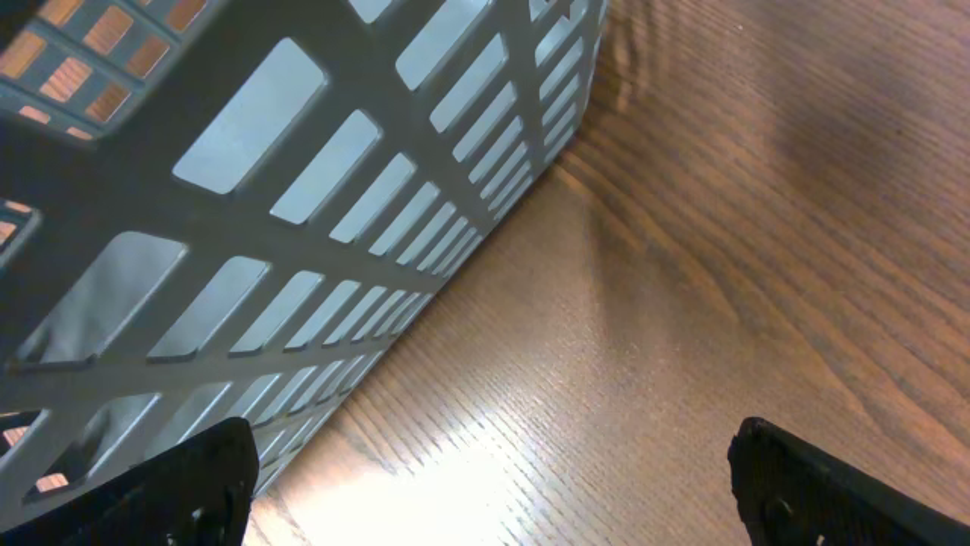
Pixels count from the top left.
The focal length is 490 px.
Query: For the next grasp on the grey basket @ (284, 169), shift left or shift right? Reply in plain English.
Result: To center on the grey basket @ (284, 169), the arm must translate left.
Query: In gripper-forward terms, how far away is the grey basket @ (284, 169) from the tips (mm)? Roughly is fine. Reply in plain English.
Result: Measured along the approach axis, the fingertips are short of the grey basket @ (284, 169) by 12 millimeters.
Query: wrist camera vertical offset from the gripper axis to the grey basket @ (284, 169)
In mm, please. Roughly is fine. Reply in plain English.
Result: Seen from the wrist camera, the grey basket @ (284, 169) sits off the gripper axis vertically, at 51 millimeters up.
